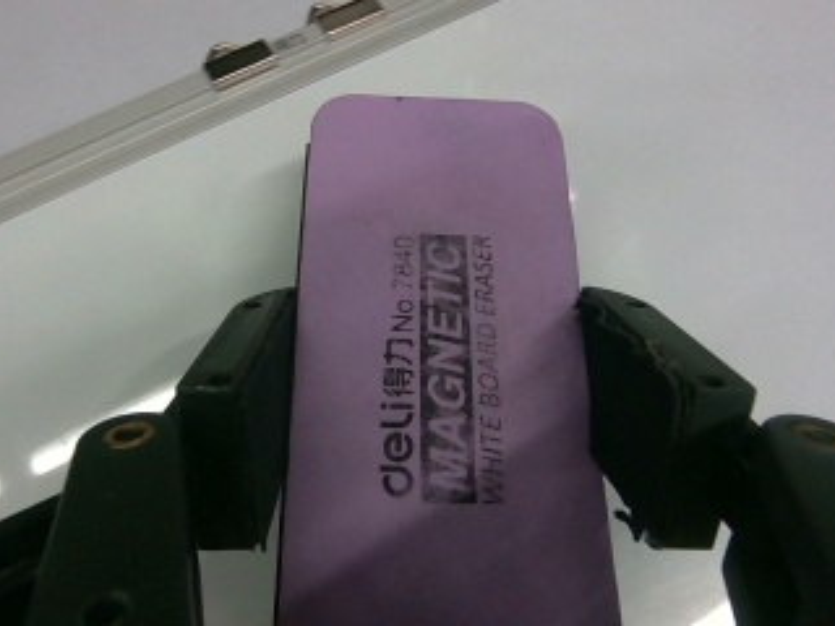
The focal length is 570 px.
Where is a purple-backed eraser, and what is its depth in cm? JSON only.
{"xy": [447, 533], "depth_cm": 7.7}
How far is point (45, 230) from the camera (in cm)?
13.6
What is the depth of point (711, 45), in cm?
16.0
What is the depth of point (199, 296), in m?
0.130
